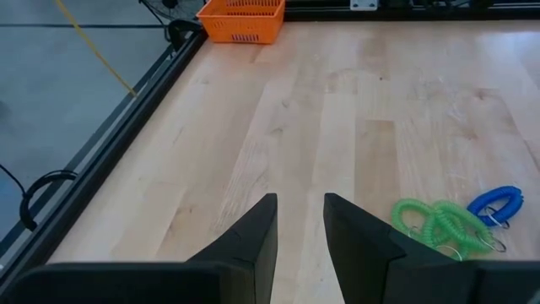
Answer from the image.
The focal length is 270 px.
> How far forward along the tool axis does the blue keychain sit relative to the gripper's fingertips in m?
0.142 m
> If you want to line up with the blue keychain, is it a left or a right move?
Right
